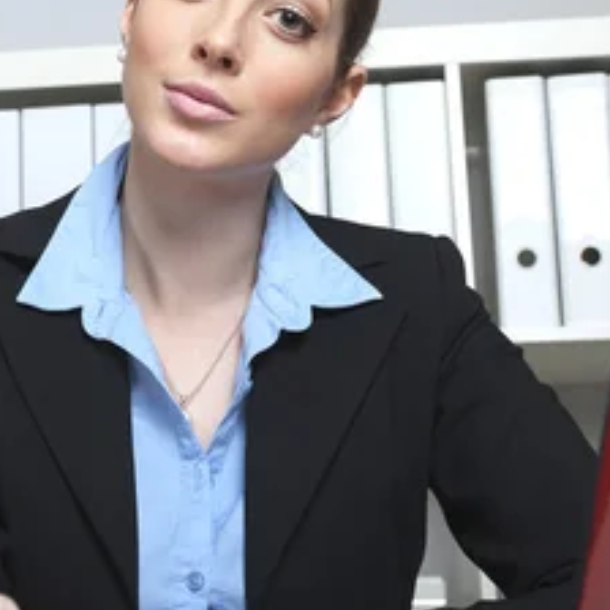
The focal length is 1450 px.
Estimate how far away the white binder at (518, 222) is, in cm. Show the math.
Edges: (513, 75), (529, 335)
Actual size ≈ 36.1 cm
Apparent size = √((529 - 513)² + (335 - 75)²) = 260 px
Distance = focal length · actual size / apparent size = 1450 · 36.1 / 260 = 201.3 cm
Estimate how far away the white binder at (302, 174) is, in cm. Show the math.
Edges: (309, 136), (312, 212)
Actual size ≈ 10.8 cm
Apparent size = √((312 - 309)² + (212 - 136)²) = 76 px
Distance = focal length · actual size / apparent size = 1450 · 10.8 / 76 = 206.1 cm
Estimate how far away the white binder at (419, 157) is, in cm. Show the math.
Edges: (415, 80), (423, 232)
Actual size ≈ 21.3 cm
Apparent size = √((423 - 415)² + (232 - 80)²) = 152 px
Distance = focal length · actual size / apparent size = 1450 · 21.3 / 152 = 203.2 cm
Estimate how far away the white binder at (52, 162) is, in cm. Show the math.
Edges: (52, 106), (52, 200)
Actual size ≈ 13.5 cm
Apparent size = 200 - 106 = 94 px
Distance = focal length · actual size / apparent size = 1450 · 13.5 / 94 = 208.2 cm
